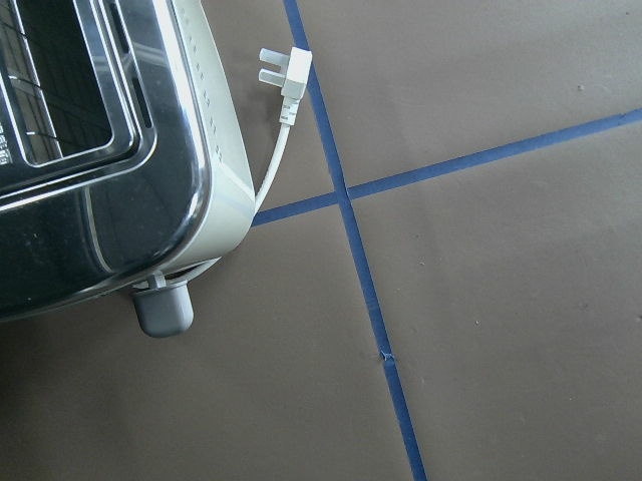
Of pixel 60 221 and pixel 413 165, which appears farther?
pixel 413 165

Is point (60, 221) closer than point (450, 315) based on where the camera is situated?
Yes

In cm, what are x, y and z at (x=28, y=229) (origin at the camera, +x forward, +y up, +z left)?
(18.1, 0.5, 11.4)

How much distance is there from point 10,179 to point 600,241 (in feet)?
1.288

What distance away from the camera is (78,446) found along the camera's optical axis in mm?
366

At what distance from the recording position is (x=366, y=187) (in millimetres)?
367

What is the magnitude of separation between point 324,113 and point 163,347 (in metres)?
0.222

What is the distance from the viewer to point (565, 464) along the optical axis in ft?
1.224

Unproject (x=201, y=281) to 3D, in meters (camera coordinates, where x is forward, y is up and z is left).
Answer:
(0.365, -0.030, 0.094)

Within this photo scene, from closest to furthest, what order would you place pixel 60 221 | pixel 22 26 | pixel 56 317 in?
1. pixel 60 221
2. pixel 22 26
3. pixel 56 317

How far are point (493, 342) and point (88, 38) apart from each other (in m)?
0.335

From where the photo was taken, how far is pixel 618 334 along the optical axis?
1.221ft

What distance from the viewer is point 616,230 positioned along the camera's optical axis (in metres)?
0.371

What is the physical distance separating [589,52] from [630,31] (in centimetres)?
3.8

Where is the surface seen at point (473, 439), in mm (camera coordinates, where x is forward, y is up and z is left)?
(372, -157, -121)

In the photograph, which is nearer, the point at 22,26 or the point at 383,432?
the point at 22,26

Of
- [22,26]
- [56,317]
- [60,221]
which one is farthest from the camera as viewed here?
[56,317]

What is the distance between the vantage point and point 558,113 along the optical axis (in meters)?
0.368

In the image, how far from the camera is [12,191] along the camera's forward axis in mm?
183

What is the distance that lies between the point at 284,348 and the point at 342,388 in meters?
0.056

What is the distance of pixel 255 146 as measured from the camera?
0.363 metres

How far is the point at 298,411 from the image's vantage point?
36.9cm

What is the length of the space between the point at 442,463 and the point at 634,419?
0.159 m
